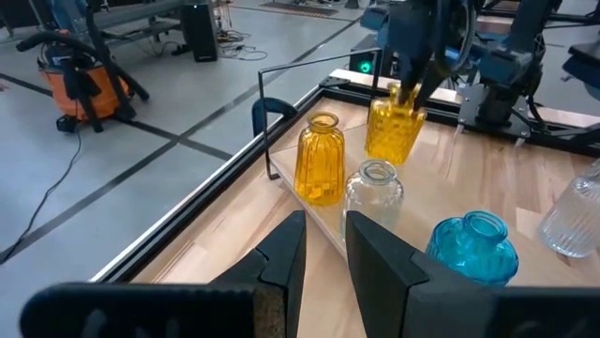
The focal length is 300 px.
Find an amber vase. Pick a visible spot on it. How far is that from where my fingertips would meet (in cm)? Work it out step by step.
Where the fingertips would meet: pixel (330, 224), depth: about 11.0 cm
Amber vase: pixel (320, 163), depth: about 36.1 cm
Forward = object depth - fingertip depth = 36.1 - 11.0 = 25.1 cm
Right of the fingertips: about 1.1 cm
Down from the fingertips: about -2.8 cm
Total distance = sqrt(forward^2 + right^2 + down^2) = sqrt(25.1^2 + 1.1^2 + (-2.8)^2) = 25.3 cm
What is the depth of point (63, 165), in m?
1.897
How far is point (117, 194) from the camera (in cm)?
169.4
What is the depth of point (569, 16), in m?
1.368
